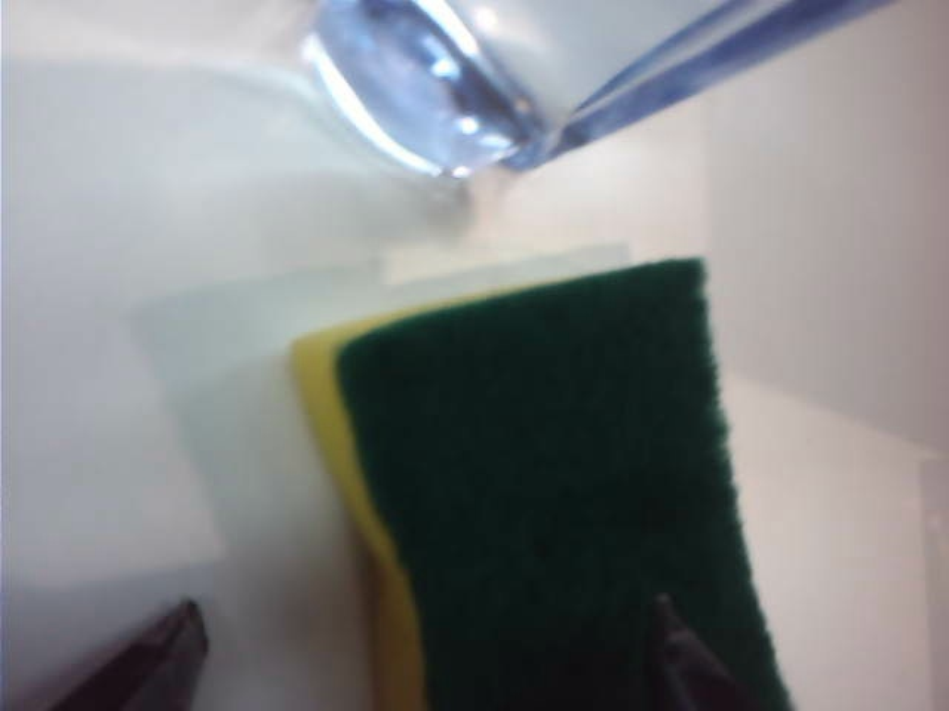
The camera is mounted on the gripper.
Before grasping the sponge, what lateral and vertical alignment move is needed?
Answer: To aim the arm at the sponge, jog it 1 centimetre right and 2 centimetres up.
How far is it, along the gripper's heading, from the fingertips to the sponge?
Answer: In the pointing direction, the distance still to close between the jaws and the sponge is 2 centimetres.
